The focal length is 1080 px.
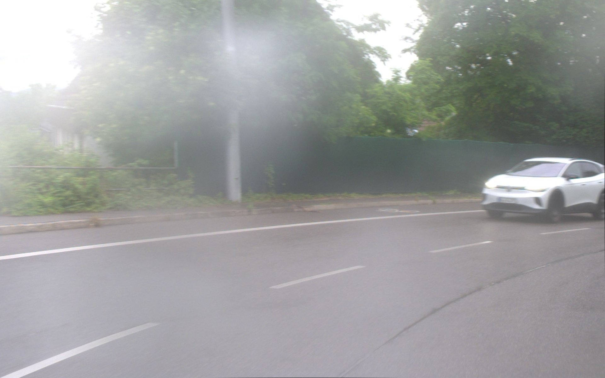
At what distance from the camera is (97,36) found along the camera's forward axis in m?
29.0

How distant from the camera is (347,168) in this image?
3096 cm

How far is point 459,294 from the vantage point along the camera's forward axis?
497 inches

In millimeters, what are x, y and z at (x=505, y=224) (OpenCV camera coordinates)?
(4760, 911, 25018)

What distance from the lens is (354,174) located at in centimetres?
3107

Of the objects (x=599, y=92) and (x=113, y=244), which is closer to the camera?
(x=113, y=244)

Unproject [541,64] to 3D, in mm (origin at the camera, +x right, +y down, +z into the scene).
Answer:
(8856, -4389, 39608)

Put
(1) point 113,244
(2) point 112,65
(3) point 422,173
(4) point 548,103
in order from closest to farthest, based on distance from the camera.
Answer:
1. (1) point 113,244
2. (2) point 112,65
3. (3) point 422,173
4. (4) point 548,103

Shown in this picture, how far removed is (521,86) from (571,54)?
4706mm

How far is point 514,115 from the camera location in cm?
4501

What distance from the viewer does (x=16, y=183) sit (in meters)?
19.4

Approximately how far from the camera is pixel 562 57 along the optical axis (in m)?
40.7

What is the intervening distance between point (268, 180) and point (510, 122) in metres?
19.4

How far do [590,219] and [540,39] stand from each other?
11.7 m

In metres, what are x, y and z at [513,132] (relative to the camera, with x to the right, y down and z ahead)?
(8.89, -2.18, 45.13)

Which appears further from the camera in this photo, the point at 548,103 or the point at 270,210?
the point at 548,103

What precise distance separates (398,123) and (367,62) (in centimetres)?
576

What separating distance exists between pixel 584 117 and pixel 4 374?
115ft

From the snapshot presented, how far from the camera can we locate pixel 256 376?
7.63 m

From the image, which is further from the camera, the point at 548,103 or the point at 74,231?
the point at 548,103

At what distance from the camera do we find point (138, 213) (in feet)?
70.4

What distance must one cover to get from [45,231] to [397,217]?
10.2m

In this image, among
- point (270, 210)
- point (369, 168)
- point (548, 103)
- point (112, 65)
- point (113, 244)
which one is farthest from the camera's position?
point (548, 103)
